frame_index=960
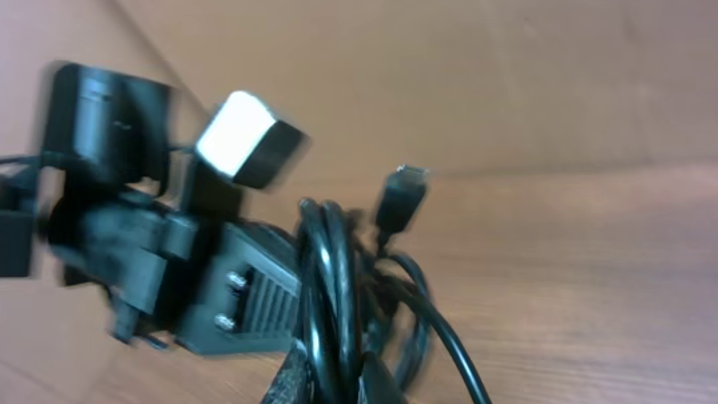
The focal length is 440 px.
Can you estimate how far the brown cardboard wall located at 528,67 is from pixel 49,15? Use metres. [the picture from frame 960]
Roughly 0.86m.
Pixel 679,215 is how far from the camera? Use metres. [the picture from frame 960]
Roughly 0.49m.
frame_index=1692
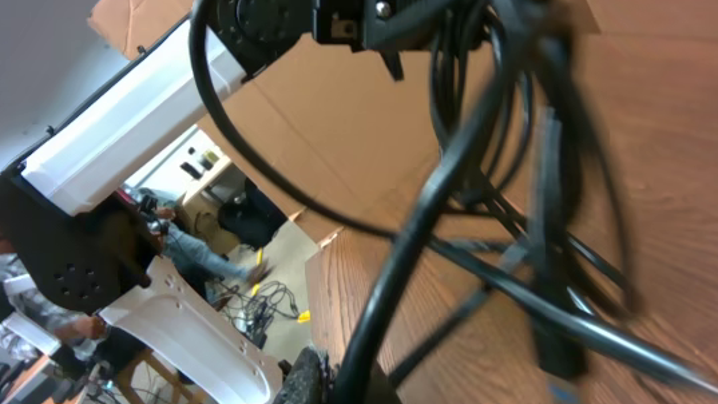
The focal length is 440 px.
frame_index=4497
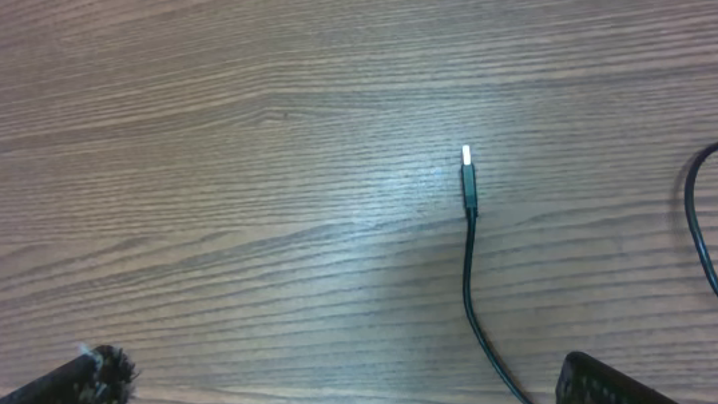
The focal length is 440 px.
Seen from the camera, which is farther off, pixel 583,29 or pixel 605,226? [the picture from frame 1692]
Pixel 583,29.
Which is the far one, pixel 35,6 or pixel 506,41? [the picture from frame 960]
Pixel 35,6.
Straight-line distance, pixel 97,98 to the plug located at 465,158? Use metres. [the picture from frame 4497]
Roughly 0.30m.
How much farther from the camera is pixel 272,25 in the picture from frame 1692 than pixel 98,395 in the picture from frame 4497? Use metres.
0.21m.
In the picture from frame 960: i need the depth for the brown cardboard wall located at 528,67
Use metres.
Roughly 0.55m.
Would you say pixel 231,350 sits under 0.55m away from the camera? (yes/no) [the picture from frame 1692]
Yes.
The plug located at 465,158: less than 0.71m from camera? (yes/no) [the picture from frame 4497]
Yes.
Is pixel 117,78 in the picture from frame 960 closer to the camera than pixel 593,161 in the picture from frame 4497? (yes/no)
Yes.
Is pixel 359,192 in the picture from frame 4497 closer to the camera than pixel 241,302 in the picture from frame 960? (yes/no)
No.
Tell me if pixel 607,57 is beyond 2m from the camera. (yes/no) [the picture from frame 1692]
No.
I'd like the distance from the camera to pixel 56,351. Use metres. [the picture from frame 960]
Roughly 0.81m.
